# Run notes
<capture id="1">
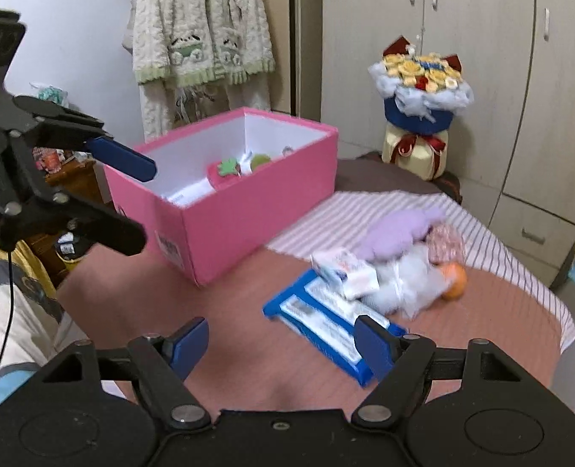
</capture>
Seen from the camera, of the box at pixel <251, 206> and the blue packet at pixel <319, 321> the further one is the box.
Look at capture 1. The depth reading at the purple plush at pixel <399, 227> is 33.7cm.
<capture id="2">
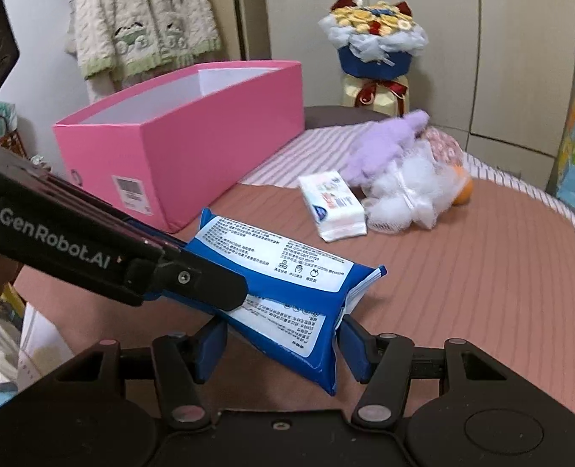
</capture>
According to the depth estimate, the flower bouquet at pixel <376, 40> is 62.3cm from the camera.
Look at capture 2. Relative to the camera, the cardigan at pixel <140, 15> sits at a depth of 80.5cm.
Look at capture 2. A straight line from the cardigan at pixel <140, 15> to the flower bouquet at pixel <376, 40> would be 78.5cm long.
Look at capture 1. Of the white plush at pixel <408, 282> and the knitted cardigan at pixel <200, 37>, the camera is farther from the knitted cardigan.
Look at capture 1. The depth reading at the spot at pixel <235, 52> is 108.6cm.
